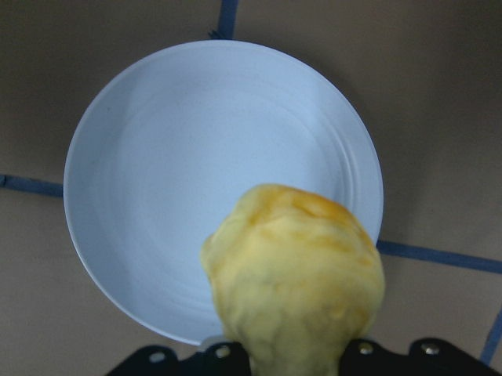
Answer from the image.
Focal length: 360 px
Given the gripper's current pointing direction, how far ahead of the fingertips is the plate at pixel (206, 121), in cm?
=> 9.1 centimeters
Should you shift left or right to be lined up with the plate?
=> left
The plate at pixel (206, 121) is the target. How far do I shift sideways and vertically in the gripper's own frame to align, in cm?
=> left by 4.2 centimeters and up by 9.2 centimeters
